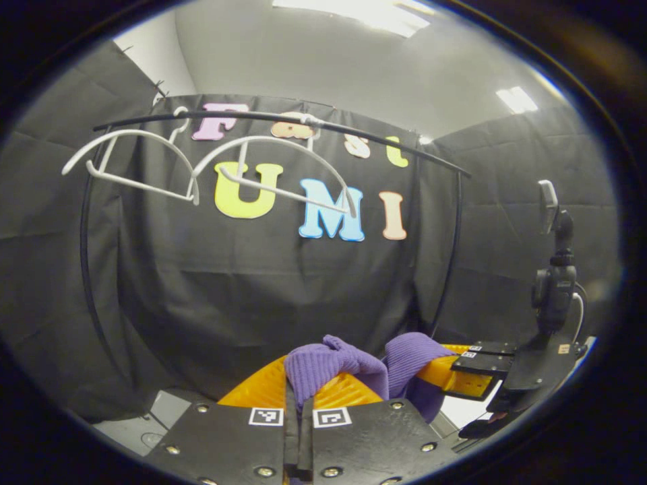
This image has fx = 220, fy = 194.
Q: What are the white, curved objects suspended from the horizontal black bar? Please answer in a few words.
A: Clothes hangers
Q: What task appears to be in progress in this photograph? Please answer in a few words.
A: Hanging up a garment
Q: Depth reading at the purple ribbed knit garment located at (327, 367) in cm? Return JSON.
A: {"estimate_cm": 10.4}
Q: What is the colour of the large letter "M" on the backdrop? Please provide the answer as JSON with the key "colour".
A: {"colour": "blue"}
